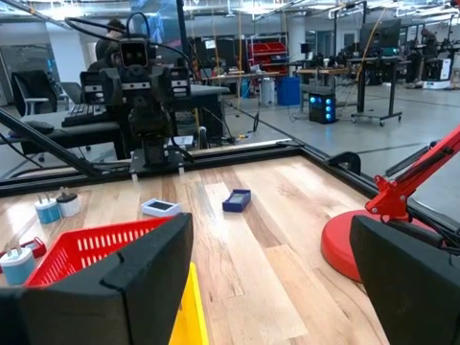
to reach the red basket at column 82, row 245 do the jaws go right? Return JSON.

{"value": false}

Report the red basket's offset above or below the gripper's aim line in the end effector's frame. Give it in millimetres. Return JSON. Use signs: + is down.

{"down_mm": 166}

What distance along the pointing axis separates the jaws from the red basket in millimetres? Return JSON.

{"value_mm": 239}

